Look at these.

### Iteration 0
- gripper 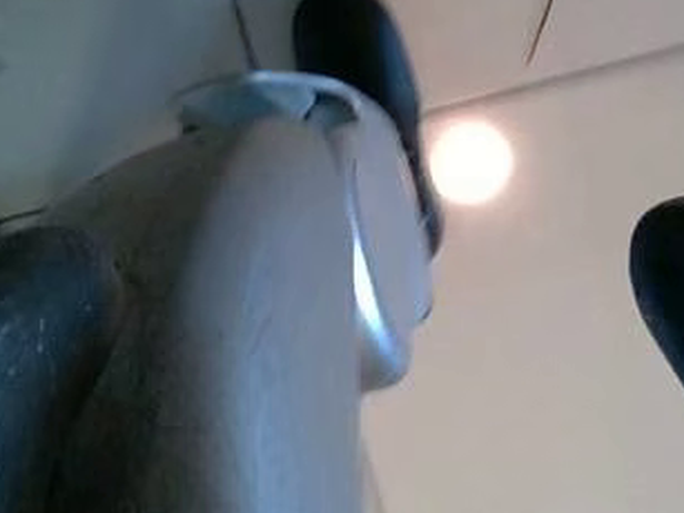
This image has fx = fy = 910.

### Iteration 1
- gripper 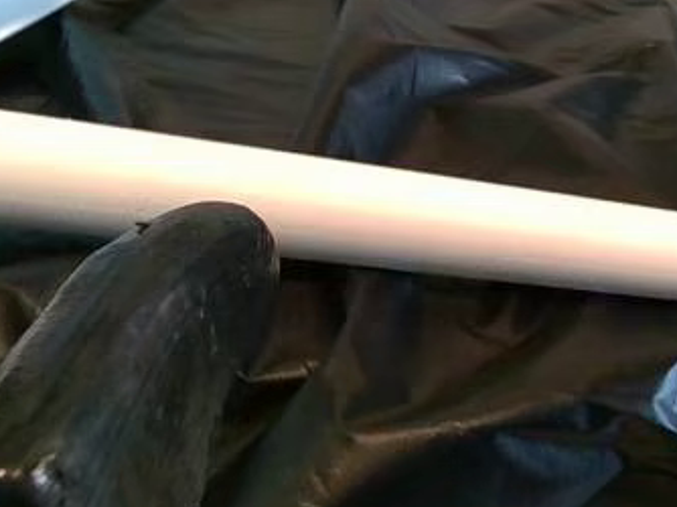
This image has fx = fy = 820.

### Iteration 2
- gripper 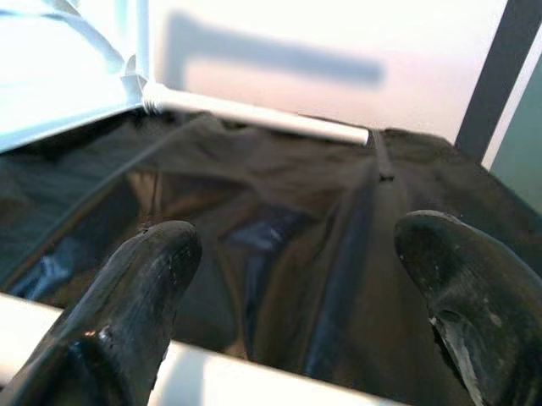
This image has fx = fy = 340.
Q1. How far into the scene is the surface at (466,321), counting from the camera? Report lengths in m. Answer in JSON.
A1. {"value_m": 0.071}

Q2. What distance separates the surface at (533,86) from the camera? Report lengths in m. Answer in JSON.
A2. {"value_m": 0.728}

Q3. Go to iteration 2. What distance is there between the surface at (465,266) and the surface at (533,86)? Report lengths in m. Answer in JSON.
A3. {"value_m": 0.874}

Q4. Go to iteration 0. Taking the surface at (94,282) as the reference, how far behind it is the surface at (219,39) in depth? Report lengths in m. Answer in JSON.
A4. {"value_m": 0.504}

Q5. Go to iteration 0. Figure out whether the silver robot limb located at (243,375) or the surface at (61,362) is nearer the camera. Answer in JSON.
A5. {"value": "surface at (61,362)"}

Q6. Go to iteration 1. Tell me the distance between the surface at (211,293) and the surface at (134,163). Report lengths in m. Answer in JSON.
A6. {"value_m": 0.156}

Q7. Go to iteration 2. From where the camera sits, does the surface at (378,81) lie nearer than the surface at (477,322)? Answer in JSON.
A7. {"value": false}

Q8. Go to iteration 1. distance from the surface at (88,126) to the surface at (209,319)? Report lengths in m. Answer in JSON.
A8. {"value_m": 0.173}

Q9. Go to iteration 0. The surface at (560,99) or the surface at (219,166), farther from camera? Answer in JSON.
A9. {"value": "surface at (560,99)"}

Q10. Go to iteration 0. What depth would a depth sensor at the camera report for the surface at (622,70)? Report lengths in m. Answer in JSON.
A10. {"value_m": 0.594}

